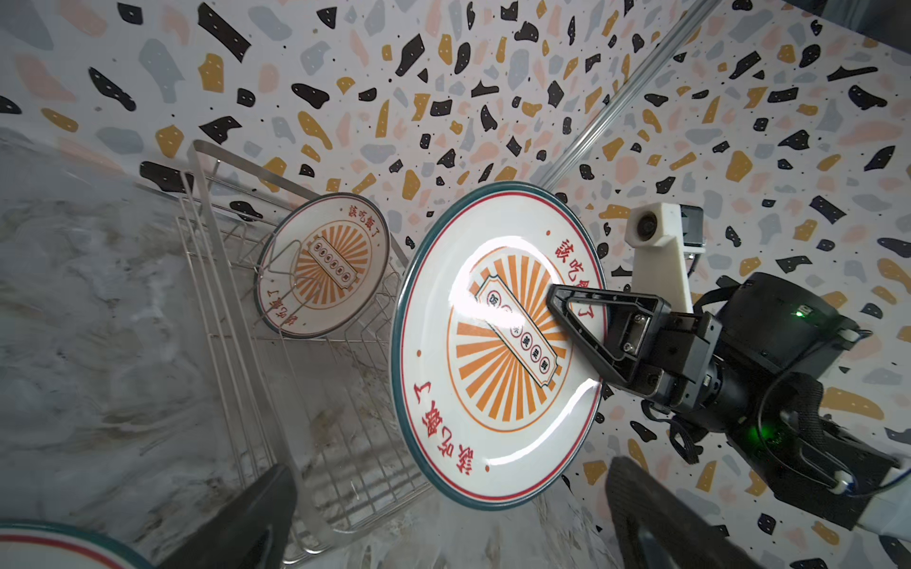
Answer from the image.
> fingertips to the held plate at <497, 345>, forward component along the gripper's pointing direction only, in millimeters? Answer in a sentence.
Depth-wise, along the approach, the held plate at <497, 345> lies in front of the fingers by 98 mm.
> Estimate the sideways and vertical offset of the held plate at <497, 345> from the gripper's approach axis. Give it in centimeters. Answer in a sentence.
The alignment correction needed for the held plate at <497, 345> in the end effector's frame is 2.9 cm right and 2.4 cm down.
